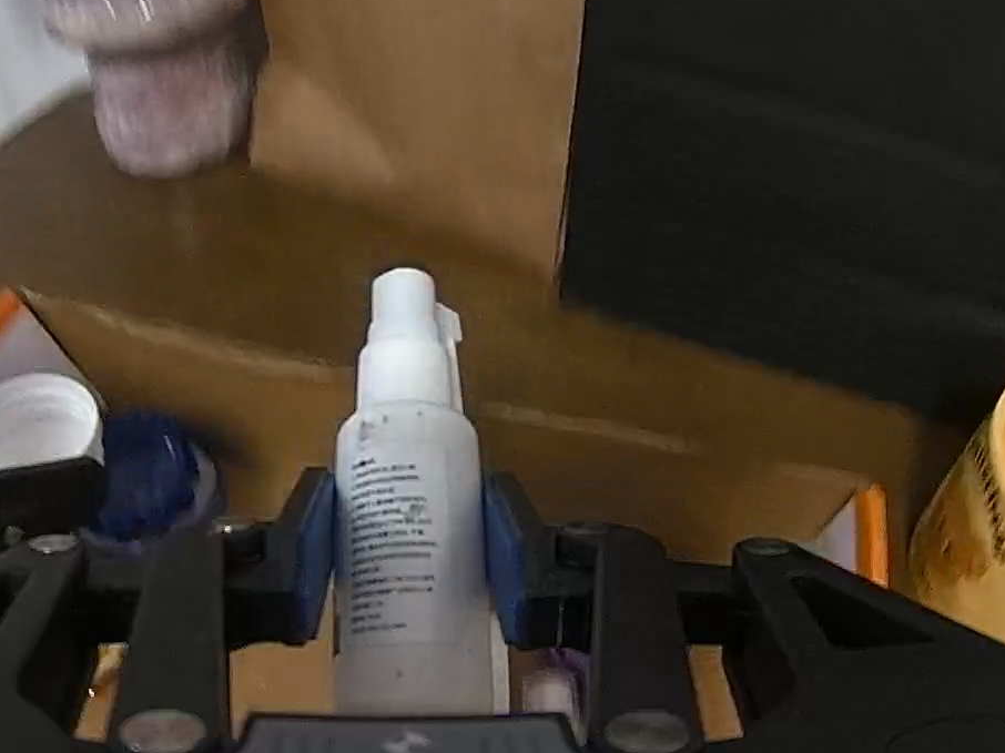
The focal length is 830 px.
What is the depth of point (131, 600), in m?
0.086
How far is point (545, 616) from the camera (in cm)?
9.3
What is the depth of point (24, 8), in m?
0.631
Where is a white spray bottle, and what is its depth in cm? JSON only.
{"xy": [409, 599], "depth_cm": 11.6}
